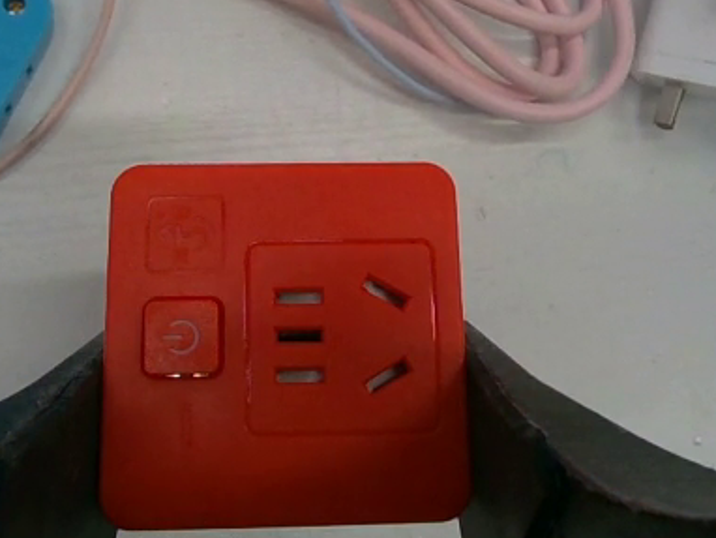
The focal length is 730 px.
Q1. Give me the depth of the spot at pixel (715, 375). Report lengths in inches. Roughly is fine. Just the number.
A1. 11

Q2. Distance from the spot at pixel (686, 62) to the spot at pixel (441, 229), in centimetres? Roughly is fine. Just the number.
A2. 18

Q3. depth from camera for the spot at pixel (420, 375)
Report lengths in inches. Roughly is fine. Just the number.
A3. 5

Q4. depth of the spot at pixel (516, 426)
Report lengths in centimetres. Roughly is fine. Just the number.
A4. 9

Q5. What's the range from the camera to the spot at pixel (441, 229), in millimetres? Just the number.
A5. 123

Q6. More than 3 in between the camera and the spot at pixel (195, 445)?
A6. yes

